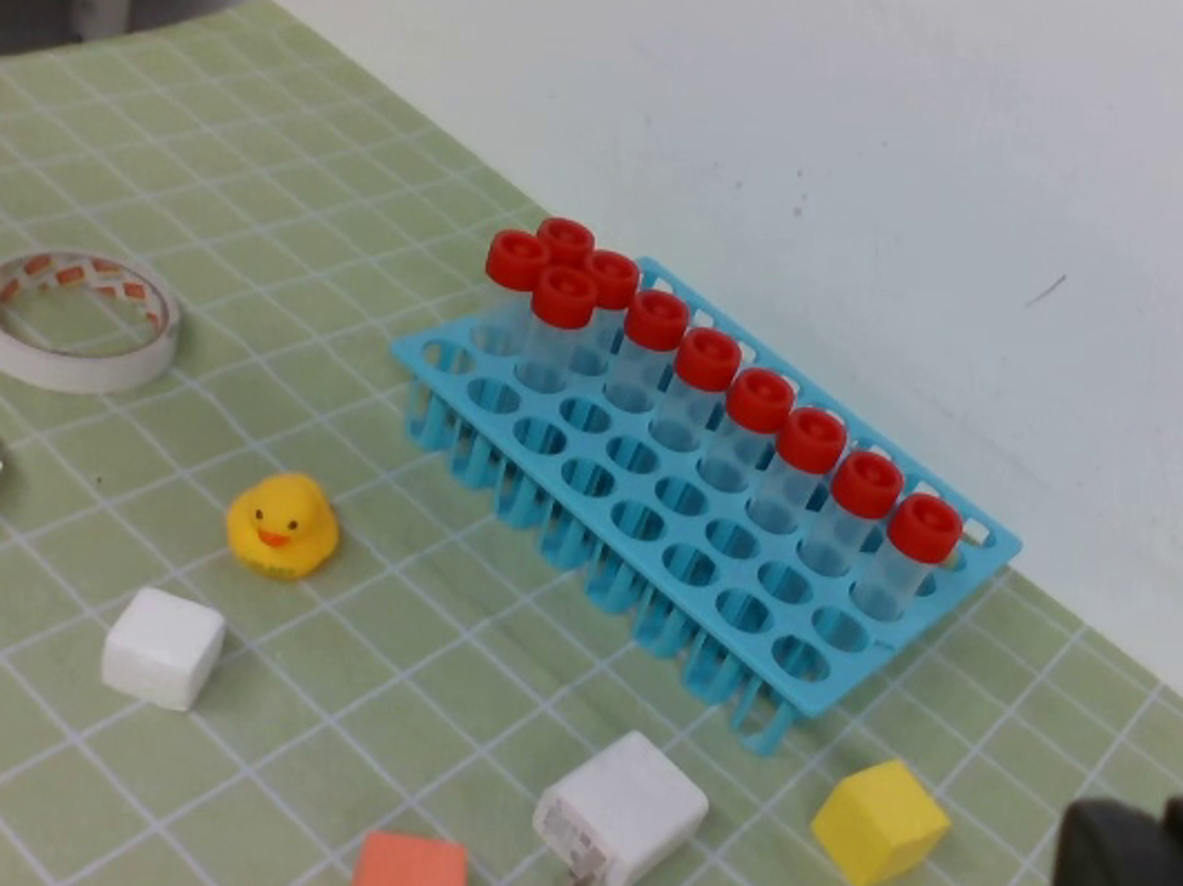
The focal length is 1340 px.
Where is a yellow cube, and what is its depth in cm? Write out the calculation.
Location: (881, 822)
Opposite edges: (832, 858), (922, 790)
Apparent size = sqrt((922 - 832)^2 + (858 - 790)^2) = 113 px
Actual size: about 4.7 cm
Distance from the camera = focal length * actual size / apparent size = 1340 * 4.7 / 113 = 55.7 cm
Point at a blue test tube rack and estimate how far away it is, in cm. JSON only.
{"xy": [573, 470], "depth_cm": 64.2}
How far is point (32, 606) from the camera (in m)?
0.543
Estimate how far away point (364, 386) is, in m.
0.714
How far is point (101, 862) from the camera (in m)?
0.471
